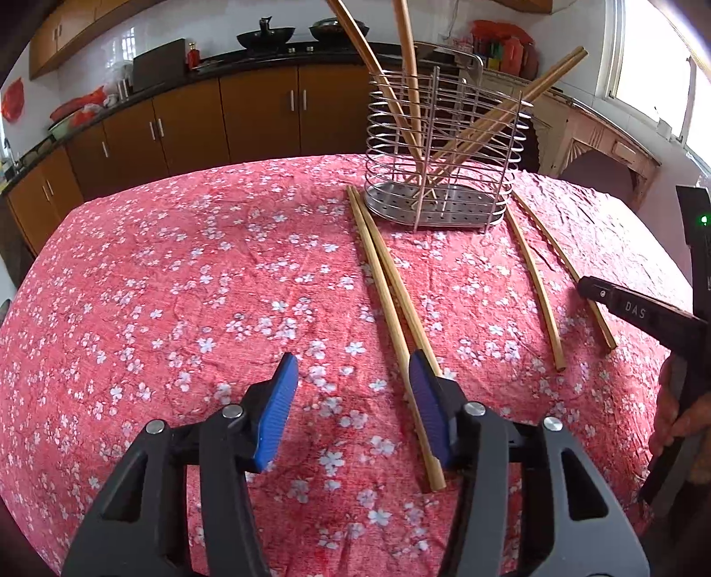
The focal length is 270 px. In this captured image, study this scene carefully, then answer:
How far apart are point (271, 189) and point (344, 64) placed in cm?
111.5

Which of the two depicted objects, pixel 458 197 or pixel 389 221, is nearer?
pixel 389 221

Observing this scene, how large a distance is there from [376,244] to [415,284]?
0.045m

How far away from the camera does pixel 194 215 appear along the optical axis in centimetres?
23.2

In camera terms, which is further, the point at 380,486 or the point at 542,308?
the point at 542,308

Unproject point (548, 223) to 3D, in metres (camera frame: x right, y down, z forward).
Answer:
(0.231, -0.078, 0.261)

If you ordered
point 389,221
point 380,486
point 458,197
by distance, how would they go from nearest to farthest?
point 380,486 → point 389,221 → point 458,197

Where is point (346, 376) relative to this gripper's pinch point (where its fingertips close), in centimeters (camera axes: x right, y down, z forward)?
(-0.4, 1.1, 0.8)

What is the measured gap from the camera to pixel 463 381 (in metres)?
0.138

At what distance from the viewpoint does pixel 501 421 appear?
65 mm

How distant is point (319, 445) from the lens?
113mm

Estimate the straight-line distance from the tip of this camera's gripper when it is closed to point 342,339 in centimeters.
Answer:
2.5

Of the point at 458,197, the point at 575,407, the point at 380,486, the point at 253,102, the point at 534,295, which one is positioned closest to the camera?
the point at 380,486

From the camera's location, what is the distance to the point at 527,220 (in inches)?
10.17

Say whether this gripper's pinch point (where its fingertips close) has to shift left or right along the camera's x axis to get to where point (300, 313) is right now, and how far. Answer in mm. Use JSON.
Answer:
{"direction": "left", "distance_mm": 33}

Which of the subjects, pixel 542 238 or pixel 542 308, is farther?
pixel 542 238

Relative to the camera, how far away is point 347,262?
0.195 metres

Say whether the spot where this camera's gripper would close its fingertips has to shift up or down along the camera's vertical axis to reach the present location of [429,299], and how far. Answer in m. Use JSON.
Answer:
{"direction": "up", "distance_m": 0.027}

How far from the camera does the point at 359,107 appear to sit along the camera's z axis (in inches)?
43.25

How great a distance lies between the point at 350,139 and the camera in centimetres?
122.6

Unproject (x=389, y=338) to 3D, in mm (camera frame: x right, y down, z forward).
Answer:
(20, 29, 156)

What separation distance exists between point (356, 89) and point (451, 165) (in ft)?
3.782

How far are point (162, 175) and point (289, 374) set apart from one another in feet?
5.217

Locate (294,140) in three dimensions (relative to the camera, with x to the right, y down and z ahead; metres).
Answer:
(-0.295, -0.724, 1.181)

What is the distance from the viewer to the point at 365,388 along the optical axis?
0.135 metres

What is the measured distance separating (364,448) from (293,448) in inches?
1.31

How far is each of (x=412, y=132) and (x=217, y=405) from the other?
22.8cm
